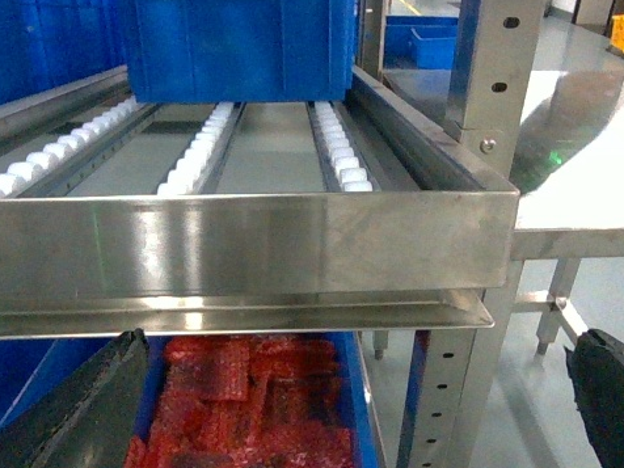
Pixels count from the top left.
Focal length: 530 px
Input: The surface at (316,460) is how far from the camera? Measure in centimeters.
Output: 69 centimeters.
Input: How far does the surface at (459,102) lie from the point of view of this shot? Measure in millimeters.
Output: 430 millimeters.
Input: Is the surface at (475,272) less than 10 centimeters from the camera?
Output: No.
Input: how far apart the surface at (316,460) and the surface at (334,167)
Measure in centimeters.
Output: 41 centimeters.
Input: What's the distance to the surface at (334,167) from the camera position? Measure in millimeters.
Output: 508 millimeters.
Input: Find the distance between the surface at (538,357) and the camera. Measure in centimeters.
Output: 146 centimeters.
